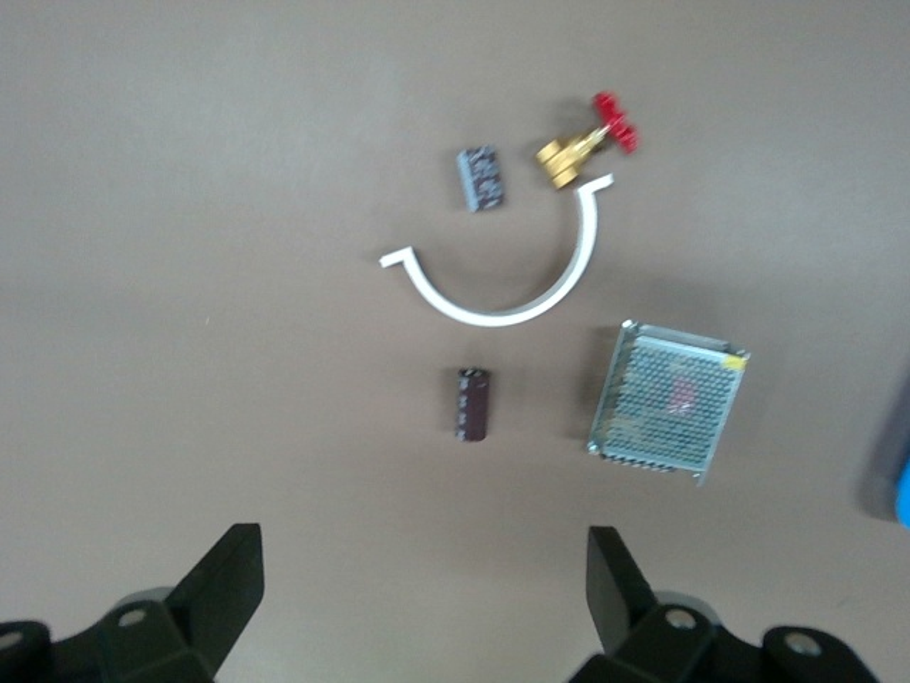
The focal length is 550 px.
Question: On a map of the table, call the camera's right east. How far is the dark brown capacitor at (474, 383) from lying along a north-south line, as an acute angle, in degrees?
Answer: 6 degrees

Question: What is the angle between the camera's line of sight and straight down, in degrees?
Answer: 15 degrees

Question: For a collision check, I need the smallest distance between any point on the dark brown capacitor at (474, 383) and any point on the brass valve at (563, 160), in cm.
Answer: 16.6 centimeters

